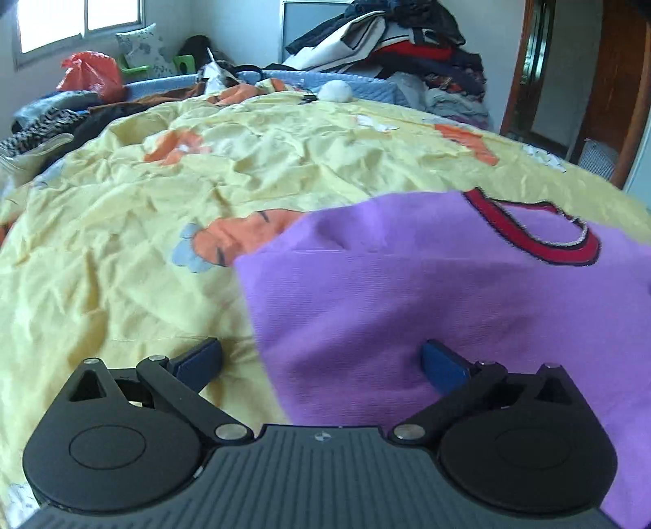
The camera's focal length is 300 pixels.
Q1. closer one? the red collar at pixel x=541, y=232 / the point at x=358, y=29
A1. The red collar at pixel x=541, y=232 is closer.

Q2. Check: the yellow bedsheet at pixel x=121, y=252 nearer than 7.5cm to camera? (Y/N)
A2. N

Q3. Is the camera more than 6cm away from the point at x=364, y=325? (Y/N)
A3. Y

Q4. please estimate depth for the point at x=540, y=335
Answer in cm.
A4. I'd estimate 14.0cm.

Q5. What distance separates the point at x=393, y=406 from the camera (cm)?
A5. The camera is 11.7cm from the point at x=393, y=406.

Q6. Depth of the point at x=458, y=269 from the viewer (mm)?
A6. Roughly 166mm from the viewpoint.

